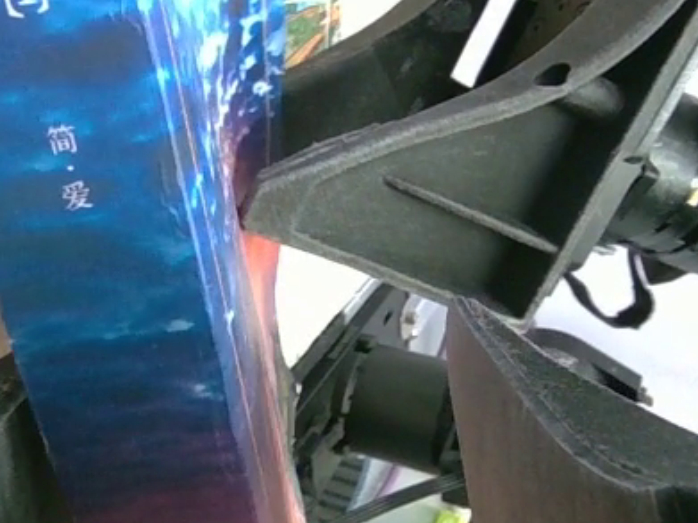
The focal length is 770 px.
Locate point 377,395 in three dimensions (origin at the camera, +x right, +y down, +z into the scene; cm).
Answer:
(1.5, 7.0, 41.6)

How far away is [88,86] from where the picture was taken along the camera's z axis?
0.245 feet

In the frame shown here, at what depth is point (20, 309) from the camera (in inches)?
3.28

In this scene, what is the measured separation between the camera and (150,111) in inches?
3.06

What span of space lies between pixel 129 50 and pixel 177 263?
0.024 metres

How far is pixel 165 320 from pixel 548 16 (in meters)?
0.177

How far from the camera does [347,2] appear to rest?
1.199 ft

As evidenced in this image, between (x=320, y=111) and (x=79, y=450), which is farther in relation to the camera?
(x=320, y=111)

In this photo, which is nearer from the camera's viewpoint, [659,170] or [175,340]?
[175,340]

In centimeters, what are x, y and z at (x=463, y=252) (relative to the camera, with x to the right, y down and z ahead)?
(2.9, -0.3, 20.1)

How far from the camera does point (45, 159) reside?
0.251 ft

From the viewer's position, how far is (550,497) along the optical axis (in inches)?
3.46

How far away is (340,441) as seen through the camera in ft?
1.402

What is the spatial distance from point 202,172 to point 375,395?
1.092 feet

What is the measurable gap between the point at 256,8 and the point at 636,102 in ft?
0.309

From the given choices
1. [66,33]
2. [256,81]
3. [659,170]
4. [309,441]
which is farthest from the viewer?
[309,441]

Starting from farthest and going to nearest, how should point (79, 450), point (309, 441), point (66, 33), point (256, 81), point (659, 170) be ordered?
point (309, 441) → point (659, 170) → point (256, 81) → point (79, 450) → point (66, 33)

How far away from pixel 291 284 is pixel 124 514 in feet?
0.892

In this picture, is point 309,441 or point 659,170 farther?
point 309,441

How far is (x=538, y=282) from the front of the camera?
20.1 cm

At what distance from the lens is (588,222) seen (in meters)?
0.199

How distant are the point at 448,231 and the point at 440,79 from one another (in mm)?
72

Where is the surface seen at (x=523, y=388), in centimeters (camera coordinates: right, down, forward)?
(2.2, 1.6, 9.9)
